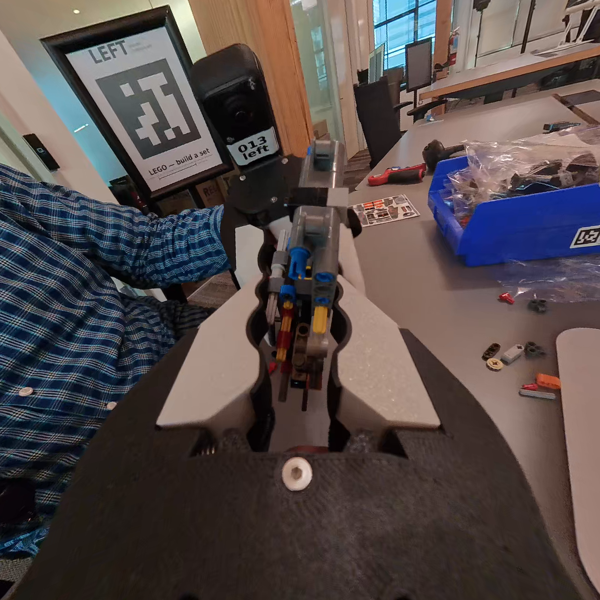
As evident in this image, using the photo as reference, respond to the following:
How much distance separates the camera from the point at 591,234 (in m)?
0.313

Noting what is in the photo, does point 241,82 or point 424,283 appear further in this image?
point 424,283

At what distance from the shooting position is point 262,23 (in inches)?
21.83

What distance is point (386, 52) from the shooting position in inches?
187.19

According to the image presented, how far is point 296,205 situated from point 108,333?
1.157 ft

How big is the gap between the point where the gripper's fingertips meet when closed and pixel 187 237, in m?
0.304

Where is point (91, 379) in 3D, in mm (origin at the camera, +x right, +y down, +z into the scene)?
(-248, 94, 298)

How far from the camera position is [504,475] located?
5.3 centimetres

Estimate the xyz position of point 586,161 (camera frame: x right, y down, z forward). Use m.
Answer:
(0.334, -0.161, 0.293)

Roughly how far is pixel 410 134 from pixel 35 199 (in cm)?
145.0

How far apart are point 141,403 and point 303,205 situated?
3.40 inches

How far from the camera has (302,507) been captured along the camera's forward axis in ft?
0.148

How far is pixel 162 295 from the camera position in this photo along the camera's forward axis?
177.8 centimetres

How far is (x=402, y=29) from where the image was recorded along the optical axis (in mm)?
4519

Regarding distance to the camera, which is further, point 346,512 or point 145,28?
point 145,28

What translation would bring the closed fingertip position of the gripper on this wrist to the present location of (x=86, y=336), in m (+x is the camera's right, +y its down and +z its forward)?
(-0.271, 0.061, 0.166)

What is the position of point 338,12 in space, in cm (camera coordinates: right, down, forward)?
(55.6, -410.5, 359.6)

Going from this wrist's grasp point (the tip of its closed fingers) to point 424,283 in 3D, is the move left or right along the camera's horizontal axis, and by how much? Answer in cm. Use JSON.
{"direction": "right", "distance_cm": 18.3}

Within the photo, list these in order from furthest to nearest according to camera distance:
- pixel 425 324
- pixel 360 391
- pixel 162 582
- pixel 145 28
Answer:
1. pixel 145 28
2. pixel 425 324
3. pixel 360 391
4. pixel 162 582

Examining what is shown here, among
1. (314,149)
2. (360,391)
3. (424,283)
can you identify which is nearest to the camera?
(360,391)

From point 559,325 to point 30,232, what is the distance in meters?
0.618

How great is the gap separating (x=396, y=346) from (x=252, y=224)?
0.175m

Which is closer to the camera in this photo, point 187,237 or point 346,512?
point 346,512

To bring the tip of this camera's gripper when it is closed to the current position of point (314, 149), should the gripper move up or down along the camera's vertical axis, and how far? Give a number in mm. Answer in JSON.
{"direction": "up", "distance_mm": 59}

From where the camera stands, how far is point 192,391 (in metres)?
0.069

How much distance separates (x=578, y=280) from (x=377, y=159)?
3.063 feet

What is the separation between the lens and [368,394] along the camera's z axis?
0.069 meters
